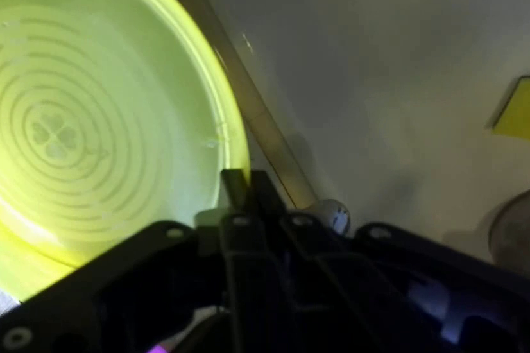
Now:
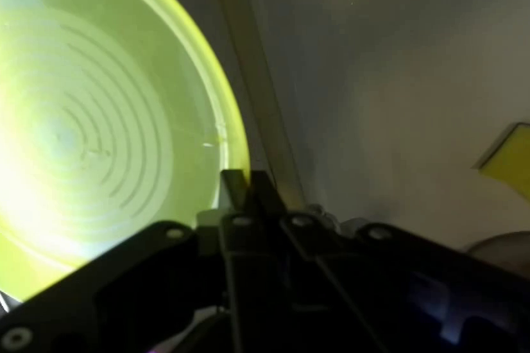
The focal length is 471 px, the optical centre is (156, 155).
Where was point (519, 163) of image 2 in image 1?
[528, 117]
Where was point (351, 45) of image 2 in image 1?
[338, 33]
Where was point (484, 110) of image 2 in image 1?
[482, 71]
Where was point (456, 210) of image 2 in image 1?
[479, 170]
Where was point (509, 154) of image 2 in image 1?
[516, 110]
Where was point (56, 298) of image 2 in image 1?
on the gripper
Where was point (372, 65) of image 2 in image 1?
[362, 47]
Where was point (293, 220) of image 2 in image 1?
on the gripper
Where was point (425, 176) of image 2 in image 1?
[439, 142]
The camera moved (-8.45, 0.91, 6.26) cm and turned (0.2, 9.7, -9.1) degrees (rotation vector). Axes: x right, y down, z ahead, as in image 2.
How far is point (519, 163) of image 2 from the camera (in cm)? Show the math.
In image 1: (528, 117)
Lens distortion: small
Corrected for the turn = (528, 117) rotated by (-0.2, -9.7, 9.1) degrees = (414, 170)
Disparity in x = 414 - 519 = -105 px
Pixels from centre = 414 - 156 = 258 px
Depth = (focal length * move right - pixels from centre * move ahead) / disparity = (471 * (-8.45) - 258 * 6.26) / (-105) = (-3979.95 - 1615.08) / (-105) = -5595.03 / (-105) = 53.3 cm
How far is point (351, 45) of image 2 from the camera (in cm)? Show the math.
In image 1: (338, 33)
Lens distortion: small
Corrected for the turn = (338, 33) rotated by (-0.2, -9.7, 9.1) degrees = (267, 64)
Disparity in x = 267 - 351 = -84 px
Pixels from centre = 267 - 156 = 111 px
Depth = (focal length * move right - pixels from centre * move ahead) / disparity = (471 * (-8.45) - 111 * 6.26) / (-84) = (-3979.95 - 694.86) / (-84) = -4674.81 / (-84) = 55.7 cm
